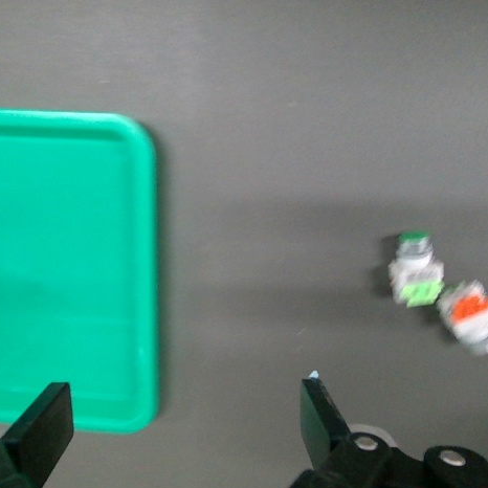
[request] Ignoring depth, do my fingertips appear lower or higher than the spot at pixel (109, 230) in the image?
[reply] In the image, the fingertips appear lower than the spot at pixel (109, 230).
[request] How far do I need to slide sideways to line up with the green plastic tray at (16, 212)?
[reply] Roughly 18.7 cm left.
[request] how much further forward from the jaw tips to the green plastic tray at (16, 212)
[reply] Estimated 24.5 cm.
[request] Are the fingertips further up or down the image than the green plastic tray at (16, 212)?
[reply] The fingertips are further down in the image.
